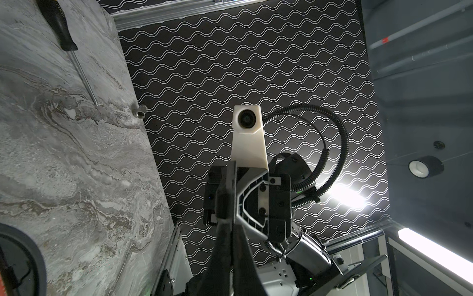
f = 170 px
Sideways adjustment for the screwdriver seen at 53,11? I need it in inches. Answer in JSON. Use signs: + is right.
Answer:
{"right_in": -11.9}
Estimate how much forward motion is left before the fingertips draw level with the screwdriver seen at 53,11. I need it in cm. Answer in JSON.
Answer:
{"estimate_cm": 27.5}
